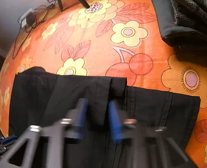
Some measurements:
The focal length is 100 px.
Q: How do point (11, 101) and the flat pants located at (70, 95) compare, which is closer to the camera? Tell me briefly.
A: The flat pants located at (70, 95).
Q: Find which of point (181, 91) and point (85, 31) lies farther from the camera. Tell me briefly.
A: I'd go with point (85, 31).
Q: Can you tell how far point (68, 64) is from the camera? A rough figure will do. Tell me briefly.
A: About 188 millimetres.
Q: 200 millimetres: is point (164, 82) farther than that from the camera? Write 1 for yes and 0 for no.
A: 0
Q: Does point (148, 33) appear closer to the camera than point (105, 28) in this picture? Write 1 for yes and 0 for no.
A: 1
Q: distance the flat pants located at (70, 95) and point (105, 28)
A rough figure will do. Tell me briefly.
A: It comes to 148 millimetres.
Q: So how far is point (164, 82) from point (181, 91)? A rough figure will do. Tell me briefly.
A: Around 31 millimetres, point to point.
